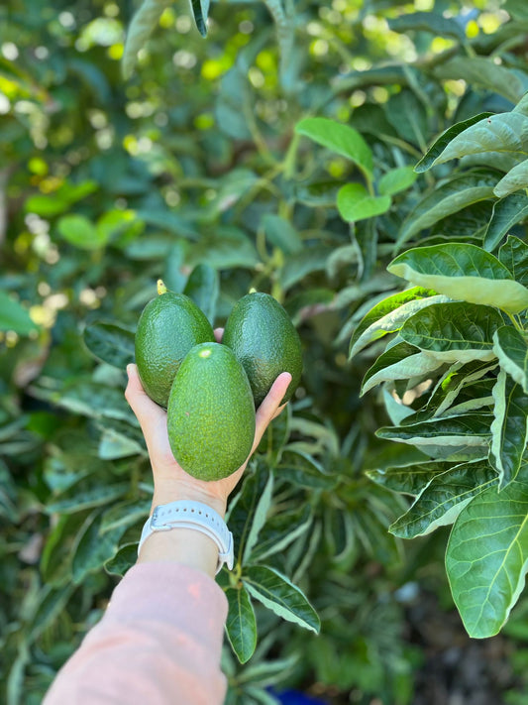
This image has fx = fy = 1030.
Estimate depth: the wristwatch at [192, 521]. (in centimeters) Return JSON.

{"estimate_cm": 84.5}

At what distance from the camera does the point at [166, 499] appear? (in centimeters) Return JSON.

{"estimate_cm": 87.3}

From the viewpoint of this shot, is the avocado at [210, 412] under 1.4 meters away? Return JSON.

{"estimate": true}

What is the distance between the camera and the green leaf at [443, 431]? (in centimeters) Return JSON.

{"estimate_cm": 87.6}

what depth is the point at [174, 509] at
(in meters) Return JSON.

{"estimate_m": 0.852}

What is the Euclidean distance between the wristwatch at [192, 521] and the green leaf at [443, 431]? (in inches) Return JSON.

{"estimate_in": 8.9}

